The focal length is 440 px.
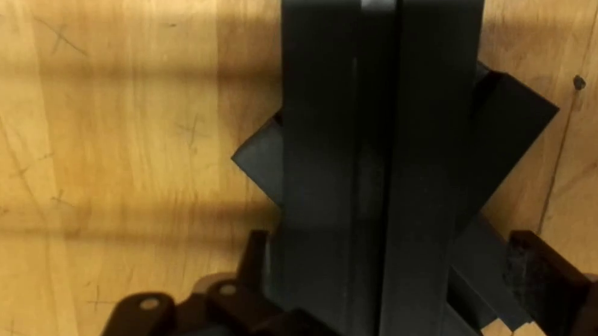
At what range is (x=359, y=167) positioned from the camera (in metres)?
0.157

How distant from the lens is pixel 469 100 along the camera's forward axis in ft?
0.478

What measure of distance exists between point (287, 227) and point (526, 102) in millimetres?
97

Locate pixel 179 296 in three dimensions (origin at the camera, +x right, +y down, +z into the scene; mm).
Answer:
(-60, 65, 221)

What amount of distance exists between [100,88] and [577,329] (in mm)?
188

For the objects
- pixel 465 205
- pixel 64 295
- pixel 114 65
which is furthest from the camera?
pixel 64 295

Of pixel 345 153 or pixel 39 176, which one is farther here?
pixel 39 176

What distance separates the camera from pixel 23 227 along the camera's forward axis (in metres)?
0.212

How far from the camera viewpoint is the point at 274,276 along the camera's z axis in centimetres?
17.5

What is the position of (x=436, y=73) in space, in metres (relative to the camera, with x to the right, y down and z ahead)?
(0.044, -0.031, 0.143)

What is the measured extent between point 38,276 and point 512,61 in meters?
0.241

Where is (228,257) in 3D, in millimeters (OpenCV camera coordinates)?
(-34, 43, 213)

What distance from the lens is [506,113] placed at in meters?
0.159

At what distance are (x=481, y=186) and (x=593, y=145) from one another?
0.066 metres

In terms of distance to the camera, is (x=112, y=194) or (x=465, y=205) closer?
(x=465, y=205)

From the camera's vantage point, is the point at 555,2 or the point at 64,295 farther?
the point at 64,295

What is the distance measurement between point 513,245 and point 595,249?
84 mm

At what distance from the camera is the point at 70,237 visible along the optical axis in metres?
0.213

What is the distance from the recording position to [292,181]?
0.509 ft

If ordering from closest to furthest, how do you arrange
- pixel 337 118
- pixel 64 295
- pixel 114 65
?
pixel 337 118 → pixel 114 65 → pixel 64 295

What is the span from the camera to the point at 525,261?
144mm

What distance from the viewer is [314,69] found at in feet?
0.466
